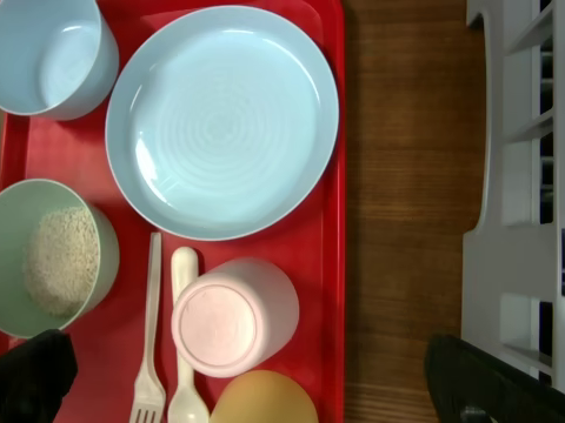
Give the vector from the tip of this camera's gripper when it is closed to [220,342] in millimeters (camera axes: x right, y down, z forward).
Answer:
(-25, 37, 110)

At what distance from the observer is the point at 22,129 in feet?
1.089

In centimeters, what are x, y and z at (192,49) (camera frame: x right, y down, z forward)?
(-7.6, -13.6, 31.3)

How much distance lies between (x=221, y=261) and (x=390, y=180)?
14.1cm

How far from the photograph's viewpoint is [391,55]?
0.300 metres

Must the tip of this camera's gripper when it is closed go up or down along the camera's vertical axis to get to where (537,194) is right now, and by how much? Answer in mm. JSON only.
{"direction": "up", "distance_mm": 44}

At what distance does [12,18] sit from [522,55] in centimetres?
38.3

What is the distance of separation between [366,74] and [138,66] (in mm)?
185

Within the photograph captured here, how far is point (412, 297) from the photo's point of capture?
0.278 m

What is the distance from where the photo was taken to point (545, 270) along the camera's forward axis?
0.183m

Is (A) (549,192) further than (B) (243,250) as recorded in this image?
No

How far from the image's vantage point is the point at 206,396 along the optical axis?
0.284 m

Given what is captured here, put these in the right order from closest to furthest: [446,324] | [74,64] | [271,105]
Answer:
[446,324], [271,105], [74,64]

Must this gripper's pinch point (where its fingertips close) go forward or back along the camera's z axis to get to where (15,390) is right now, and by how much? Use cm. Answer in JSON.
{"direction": "back", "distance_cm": 2.6}

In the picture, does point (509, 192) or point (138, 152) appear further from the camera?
point (138, 152)

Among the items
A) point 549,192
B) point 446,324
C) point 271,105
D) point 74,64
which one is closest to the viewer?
point 549,192

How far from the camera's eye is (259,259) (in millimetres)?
291

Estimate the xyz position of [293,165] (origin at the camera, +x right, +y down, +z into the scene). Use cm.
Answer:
(0.8, -3.6, 29.4)

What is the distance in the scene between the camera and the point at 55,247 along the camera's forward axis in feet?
1.007

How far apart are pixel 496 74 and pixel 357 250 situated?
0.465 ft

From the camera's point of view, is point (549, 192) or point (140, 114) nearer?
point (549, 192)

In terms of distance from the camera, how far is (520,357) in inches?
7.96

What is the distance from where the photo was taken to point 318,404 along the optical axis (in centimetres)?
27.4

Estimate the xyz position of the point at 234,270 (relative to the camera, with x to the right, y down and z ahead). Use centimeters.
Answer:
(-2.9, 3.6, 22.8)

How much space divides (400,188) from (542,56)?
11.1 centimetres

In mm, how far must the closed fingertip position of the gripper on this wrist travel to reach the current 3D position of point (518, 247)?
173

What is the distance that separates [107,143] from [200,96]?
0.085 metres
